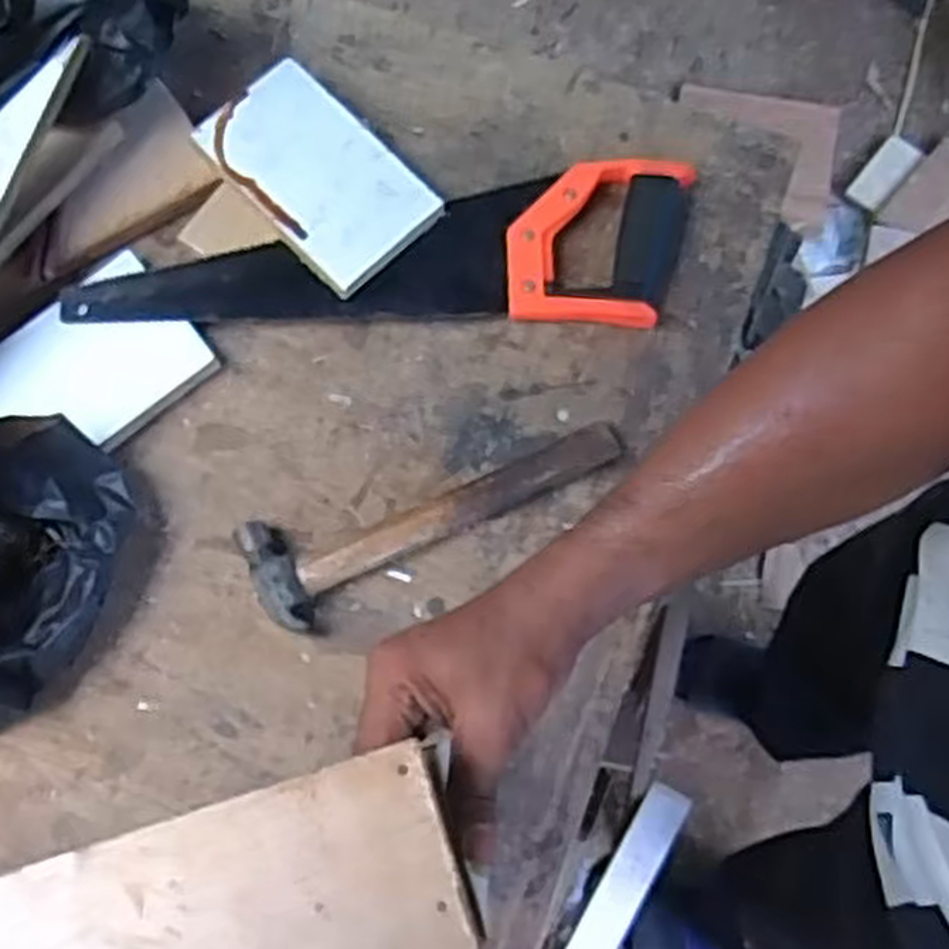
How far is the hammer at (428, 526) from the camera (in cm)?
67.3
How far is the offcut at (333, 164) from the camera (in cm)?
72.0
